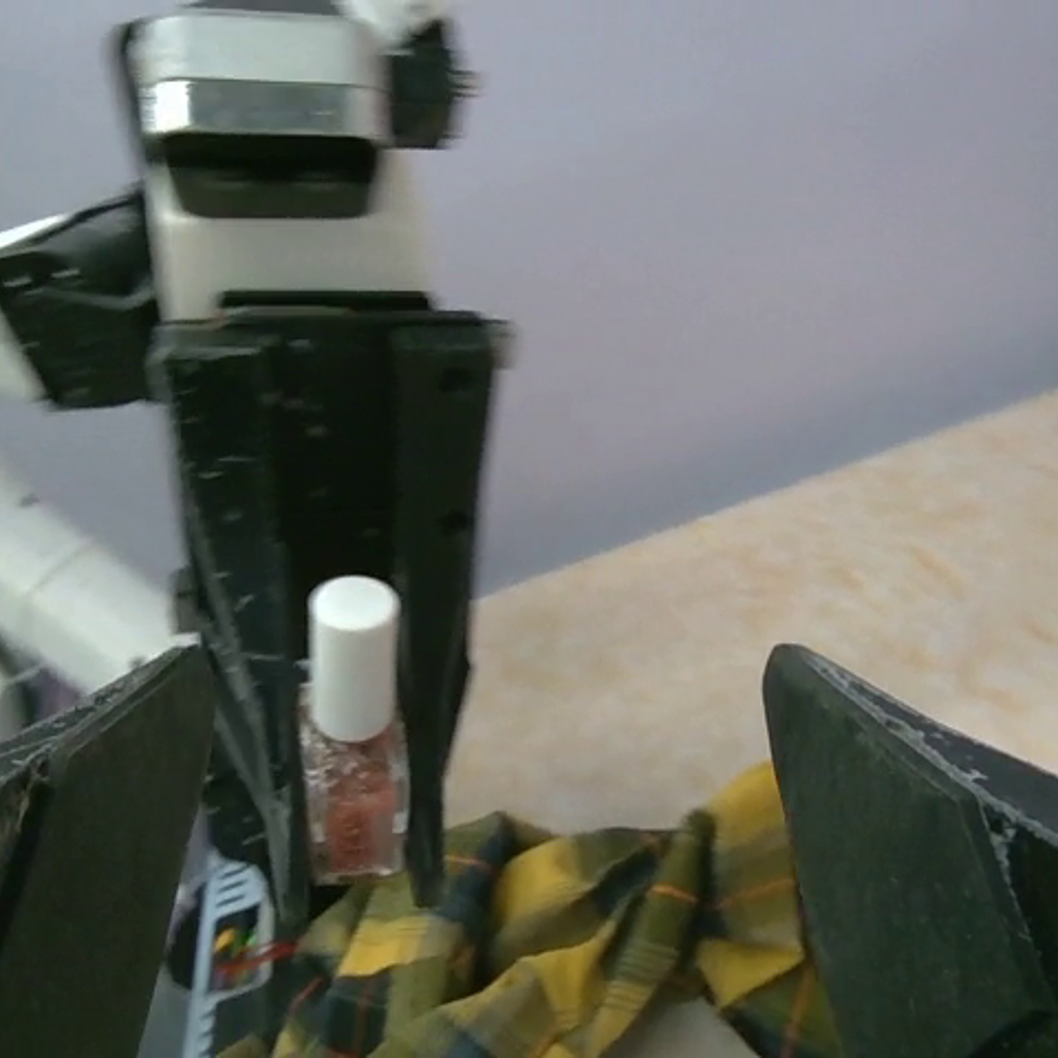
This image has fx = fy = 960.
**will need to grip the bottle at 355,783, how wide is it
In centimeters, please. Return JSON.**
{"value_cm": 2}

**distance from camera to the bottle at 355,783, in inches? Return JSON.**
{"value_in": 7}

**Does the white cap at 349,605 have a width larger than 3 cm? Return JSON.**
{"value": false}

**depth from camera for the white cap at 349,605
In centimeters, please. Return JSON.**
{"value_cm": 18}

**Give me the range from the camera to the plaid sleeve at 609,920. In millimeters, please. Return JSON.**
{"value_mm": 393}

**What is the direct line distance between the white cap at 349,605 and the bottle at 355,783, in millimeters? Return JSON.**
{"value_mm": 39}

